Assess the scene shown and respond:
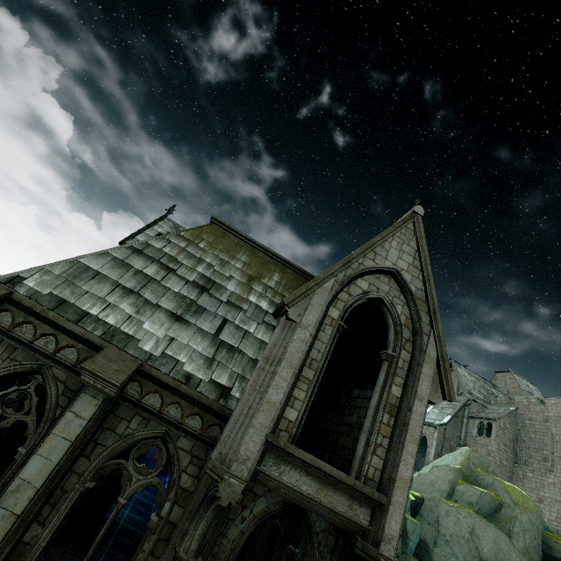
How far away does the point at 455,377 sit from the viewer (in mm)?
40125

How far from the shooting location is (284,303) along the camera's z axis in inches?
289

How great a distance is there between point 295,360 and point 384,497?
3645 mm

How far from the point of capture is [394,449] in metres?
6.96

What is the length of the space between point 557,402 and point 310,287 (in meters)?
38.3

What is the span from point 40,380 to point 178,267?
4495 millimetres

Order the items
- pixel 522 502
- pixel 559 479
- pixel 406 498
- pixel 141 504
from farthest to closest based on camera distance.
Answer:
pixel 559 479 → pixel 522 502 → pixel 141 504 → pixel 406 498

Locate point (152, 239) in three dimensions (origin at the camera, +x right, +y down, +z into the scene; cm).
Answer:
(-438, -140, 962)

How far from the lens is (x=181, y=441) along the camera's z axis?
682cm

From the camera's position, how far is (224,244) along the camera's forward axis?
11.1m

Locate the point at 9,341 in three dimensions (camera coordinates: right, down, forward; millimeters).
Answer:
(-6253, 1404, 6465)

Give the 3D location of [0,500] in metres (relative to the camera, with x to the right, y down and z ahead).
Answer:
(-5.20, 4.10, 5.21)

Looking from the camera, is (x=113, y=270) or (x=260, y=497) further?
(x=113, y=270)

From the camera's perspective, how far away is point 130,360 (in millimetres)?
6578

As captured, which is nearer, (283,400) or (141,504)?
(283,400)

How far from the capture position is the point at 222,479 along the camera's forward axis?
5609mm

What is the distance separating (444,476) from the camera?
23734 millimetres

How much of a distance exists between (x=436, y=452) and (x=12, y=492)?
128 ft

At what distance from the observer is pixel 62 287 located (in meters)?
7.22

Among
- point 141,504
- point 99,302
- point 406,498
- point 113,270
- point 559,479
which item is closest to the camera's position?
point 406,498

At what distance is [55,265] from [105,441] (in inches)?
185

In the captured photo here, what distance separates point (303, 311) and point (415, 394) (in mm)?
3724

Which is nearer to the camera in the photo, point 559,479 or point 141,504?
point 141,504
